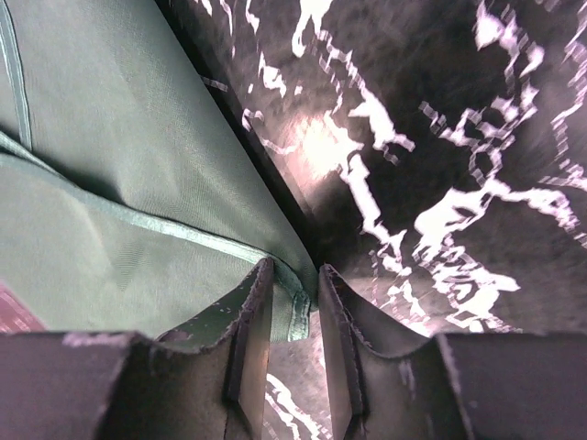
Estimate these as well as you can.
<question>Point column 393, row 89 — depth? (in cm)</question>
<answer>10.7 centimetres</answer>
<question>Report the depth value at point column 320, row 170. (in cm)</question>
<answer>12.9 centimetres</answer>
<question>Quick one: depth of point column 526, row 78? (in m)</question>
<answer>0.094 metres</answer>
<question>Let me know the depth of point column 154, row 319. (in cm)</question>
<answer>20.9 centimetres</answer>
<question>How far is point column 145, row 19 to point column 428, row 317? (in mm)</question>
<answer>152 millimetres</answer>
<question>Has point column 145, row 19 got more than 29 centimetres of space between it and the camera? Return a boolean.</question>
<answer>False</answer>
